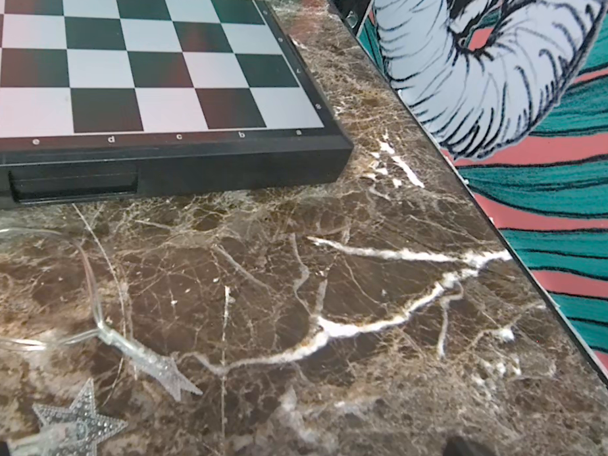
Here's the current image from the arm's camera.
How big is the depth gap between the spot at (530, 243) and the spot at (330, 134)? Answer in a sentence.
How much farther the spot at (530, 243) is than the spot at (330, 134) from the camera: 0.102 m.
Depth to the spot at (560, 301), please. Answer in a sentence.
Along the camera's viewing axis, the spot at (560, 301) is 0.329 m out.
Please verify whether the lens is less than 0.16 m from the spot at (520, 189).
no
